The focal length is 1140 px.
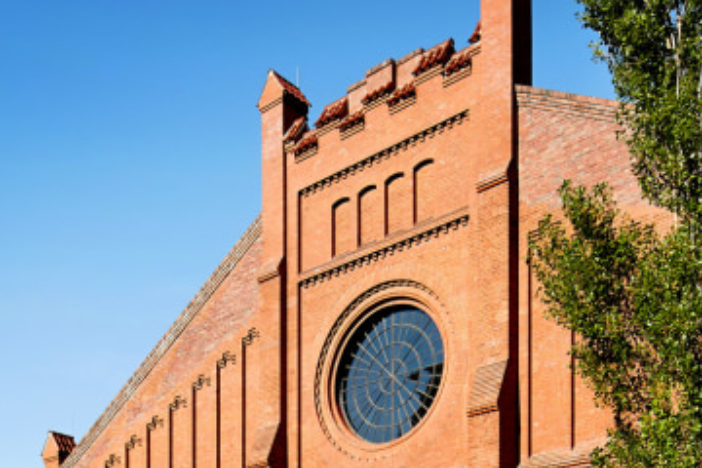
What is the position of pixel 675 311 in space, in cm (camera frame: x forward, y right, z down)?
(1295, 376, 88)

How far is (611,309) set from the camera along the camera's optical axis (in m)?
14.2

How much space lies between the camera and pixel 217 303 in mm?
25464

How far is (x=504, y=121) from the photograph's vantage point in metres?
19.7

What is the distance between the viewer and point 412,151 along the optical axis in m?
21.7

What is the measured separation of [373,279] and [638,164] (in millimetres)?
8395

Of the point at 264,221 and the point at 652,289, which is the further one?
the point at 264,221

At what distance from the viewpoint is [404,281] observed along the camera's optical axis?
21251 millimetres

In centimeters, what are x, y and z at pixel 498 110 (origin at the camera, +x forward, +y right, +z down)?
(1991, 257, -215)

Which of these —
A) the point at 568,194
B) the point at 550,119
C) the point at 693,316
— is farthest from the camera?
the point at 550,119

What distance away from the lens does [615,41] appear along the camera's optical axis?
15.1 m

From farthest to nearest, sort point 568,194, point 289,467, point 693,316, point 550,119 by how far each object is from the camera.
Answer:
point 289,467 > point 550,119 > point 568,194 > point 693,316

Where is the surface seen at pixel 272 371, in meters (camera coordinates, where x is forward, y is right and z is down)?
(23.41, -1.61, 2.82)

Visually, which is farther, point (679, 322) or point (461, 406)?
point (461, 406)

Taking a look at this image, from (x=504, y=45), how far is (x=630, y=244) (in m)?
6.69

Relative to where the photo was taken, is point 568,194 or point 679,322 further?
point 568,194

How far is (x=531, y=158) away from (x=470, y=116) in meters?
1.74

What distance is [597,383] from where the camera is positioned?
46.6 feet

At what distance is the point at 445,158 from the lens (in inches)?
827

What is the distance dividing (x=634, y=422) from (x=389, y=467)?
19.7ft

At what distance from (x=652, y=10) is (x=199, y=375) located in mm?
14243

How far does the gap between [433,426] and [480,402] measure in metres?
1.81

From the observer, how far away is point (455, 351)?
64.9ft
